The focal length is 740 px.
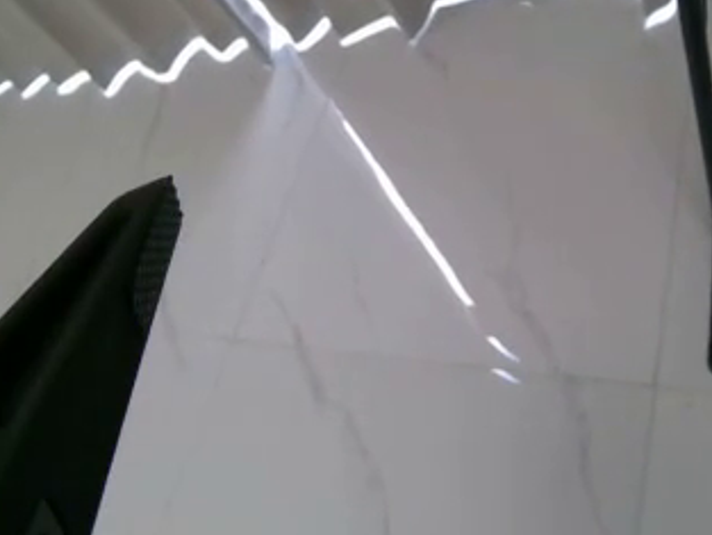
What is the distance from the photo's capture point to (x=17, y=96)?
7.278ft

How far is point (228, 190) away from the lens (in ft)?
5.426

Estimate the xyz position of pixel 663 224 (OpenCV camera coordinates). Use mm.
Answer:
(504, -70, 1174)

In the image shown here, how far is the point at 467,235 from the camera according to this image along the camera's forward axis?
52.40 inches

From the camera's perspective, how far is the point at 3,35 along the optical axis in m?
2.039

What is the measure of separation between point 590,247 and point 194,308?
0.796m

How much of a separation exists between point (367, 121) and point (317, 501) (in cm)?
77.7

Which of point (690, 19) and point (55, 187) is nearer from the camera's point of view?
point (690, 19)

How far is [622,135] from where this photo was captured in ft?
4.215

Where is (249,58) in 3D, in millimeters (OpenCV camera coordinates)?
(-262, -522, 1830)

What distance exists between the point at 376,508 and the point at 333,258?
48.2 centimetres

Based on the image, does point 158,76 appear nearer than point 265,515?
No

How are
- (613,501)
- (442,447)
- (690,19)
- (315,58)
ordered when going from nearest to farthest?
(690,19) → (613,501) → (442,447) → (315,58)

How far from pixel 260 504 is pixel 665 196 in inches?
33.36

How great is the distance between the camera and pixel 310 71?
1716 millimetres

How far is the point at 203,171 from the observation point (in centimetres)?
171.8

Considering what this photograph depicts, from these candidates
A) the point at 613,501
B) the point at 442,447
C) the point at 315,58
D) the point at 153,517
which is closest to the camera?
the point at 613,501

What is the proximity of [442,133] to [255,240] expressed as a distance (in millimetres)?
444

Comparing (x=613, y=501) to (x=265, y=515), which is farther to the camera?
(x=265, y=515)

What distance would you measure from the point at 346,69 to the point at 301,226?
40.9 centimetres

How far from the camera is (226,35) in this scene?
1.786 meters

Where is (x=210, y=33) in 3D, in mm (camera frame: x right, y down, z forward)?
(-351, -571, 1789)

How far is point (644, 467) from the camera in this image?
102.1 cm
